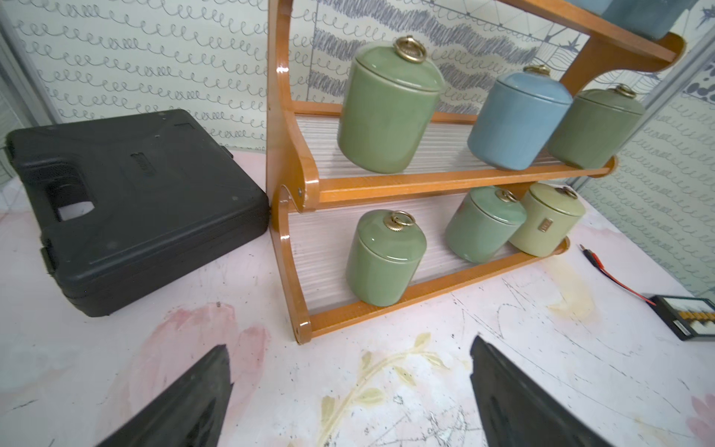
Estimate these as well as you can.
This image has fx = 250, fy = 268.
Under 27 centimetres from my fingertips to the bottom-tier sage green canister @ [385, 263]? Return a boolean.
true
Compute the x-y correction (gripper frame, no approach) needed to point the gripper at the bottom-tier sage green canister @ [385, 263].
right by 3.1 centimetres and down by 5.6 centimetres
